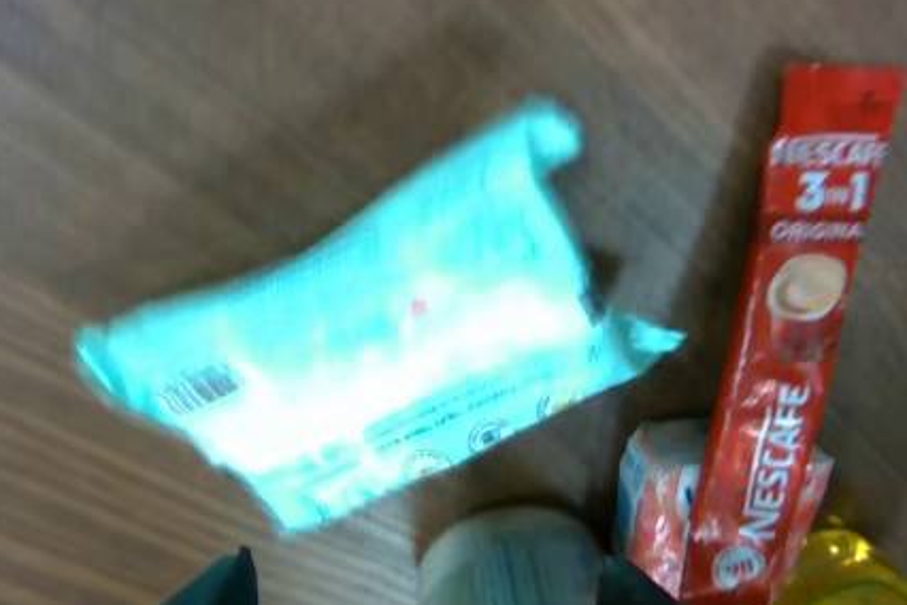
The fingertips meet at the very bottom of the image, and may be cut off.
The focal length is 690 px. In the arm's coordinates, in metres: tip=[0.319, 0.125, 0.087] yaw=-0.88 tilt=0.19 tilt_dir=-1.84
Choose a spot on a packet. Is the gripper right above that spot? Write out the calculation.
Packet: pixel (827, 154)
Going straight down, the gripper lands at: (396, 353)
Error right in the picture ≈ 0.100 m
Error up in the picture ≈ 0.030 m
Picture right, in the arm's axes = (cos(yaw), sin(yaw)) = (cos(-0.88), sin(-0.88)) = (0.637, -0.771)
Picture up, in the arm's axes = (-sin(yaw), cos(yaw)) = (0.771, 0.637)
Move = error right · picture right + error up · picture up = 0.100 · (0.637, -0.771) + 0.030 · (0.771, 0.637) = (0.087, -0.058) m
Target = tip + move = (0.319, 0.125) + (0.087, -0.058) = (0.406, 0.067) m
Length of the move = √(0.087² + (-0.058)²) = 0.105 m
Lined up (within 0.02 m)? 0.105 ≥ 0.02, so no
